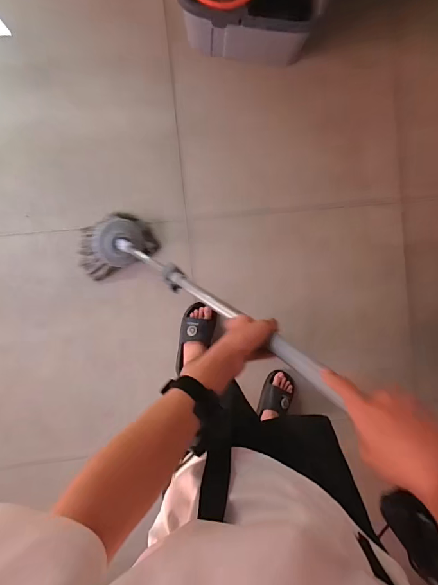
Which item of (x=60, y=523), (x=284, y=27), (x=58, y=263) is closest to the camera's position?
(x=60, y=523)

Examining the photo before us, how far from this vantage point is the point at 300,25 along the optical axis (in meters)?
1.181

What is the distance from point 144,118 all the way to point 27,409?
43.03 inches

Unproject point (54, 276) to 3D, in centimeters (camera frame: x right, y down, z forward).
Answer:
(-58.4, -5.9, 137.1)

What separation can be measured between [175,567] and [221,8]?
4.357ft

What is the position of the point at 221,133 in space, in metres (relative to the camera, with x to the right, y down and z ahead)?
(0.011, -0.564, 1.304)

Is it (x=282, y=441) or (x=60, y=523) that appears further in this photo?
(x=282, y=441)

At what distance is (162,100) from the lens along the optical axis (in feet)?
4.285

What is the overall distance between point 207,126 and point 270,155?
0.243 metres

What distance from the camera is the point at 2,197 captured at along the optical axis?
1.310 meters

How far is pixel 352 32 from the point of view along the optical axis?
4.018 feet

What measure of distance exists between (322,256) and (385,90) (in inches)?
27.23

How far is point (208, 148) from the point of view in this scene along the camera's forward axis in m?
1.313

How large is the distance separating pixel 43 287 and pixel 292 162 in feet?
3.269

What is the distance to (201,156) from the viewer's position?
1316 millimetres

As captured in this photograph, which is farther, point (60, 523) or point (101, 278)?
point (101, 278)

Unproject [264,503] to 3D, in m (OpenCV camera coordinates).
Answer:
(0.052, 0.231, 0.407)

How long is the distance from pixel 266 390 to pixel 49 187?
105.4cm

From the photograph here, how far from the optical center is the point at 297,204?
1325 mm

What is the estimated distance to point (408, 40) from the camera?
1.294 metres

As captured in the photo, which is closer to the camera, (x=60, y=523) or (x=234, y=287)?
(x=60, y=523)

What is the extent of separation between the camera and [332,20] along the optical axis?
3.873ft

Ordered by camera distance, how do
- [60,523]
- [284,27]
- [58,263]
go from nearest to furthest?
[60,523], [284,27], [58,263]
